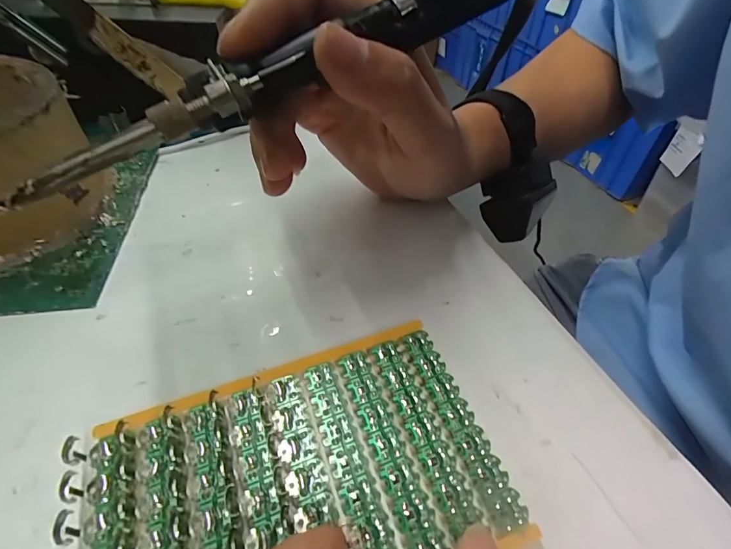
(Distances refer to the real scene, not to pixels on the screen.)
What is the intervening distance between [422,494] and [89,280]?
0.170m

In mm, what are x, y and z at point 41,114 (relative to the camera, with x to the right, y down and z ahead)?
(-139, -70, 183)

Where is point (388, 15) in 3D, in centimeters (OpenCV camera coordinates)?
(0.9, -9.4, 14.0)

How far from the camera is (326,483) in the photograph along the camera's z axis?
13.1 centimetres

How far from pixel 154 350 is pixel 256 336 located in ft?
0.130

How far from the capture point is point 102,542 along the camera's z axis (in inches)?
4.81

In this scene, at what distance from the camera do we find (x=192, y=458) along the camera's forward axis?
136 mm

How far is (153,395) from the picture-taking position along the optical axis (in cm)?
15.8

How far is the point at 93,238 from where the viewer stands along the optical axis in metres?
0.209

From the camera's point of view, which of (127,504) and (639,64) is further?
(639,64)

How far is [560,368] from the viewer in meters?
0.160

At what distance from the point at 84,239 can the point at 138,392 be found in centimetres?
9.7

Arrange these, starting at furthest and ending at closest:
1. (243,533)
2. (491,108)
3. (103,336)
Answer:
(491,108) → (103,336) → (243,533)

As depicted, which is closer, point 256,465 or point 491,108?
point 256,465

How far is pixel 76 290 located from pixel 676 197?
6.612 ft

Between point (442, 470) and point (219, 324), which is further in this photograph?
point (219, 324)

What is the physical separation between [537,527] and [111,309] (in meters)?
0.185

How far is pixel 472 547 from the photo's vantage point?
0.110 metres

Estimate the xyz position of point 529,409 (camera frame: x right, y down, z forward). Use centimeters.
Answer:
(6.4, 5.2, 15.1)

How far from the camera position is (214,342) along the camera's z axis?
0.173m

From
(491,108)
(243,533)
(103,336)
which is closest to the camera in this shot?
(243,533)

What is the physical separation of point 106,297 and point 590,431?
0.208 metres

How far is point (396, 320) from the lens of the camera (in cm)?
17.8
